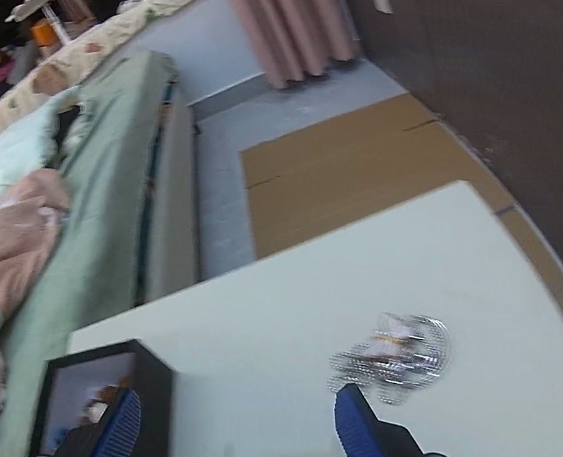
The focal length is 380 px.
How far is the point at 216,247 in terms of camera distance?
1.104 meters

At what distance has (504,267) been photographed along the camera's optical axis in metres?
0.258

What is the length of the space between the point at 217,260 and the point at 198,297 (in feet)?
2.358

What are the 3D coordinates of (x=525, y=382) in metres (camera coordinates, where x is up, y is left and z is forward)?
(-0.090, -0.162, 0.196)

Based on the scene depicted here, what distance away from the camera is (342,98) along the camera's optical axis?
1.463 meters

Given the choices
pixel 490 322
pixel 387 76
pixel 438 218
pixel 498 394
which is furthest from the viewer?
pixel 387 76

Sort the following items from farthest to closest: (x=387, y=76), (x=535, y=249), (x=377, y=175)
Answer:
(x=387, y=76) > (x=377, y=175) > (x=535, y=249)

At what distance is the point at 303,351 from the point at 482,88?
2.757 ft

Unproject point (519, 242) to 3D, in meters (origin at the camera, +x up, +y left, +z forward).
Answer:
(-0.008, -0.554, 0.761)

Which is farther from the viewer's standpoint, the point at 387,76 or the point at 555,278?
the point at 387,76

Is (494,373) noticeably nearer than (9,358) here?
Yes

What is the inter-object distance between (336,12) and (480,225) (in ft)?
4.825

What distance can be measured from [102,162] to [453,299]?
0.699m

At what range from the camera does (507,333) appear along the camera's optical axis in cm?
22.4

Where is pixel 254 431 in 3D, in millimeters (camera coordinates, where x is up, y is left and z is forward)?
(-142, 17, 241)

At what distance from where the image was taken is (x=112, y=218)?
605 millimetres

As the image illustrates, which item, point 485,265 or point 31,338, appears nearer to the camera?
point 485,265

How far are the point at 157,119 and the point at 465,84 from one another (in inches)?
34.48

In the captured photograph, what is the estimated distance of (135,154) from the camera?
2.711ft

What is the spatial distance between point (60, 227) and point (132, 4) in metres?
1.419

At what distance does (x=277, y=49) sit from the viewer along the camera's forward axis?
1.491 metres

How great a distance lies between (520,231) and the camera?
780mm

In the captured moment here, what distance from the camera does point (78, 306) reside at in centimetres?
43.5
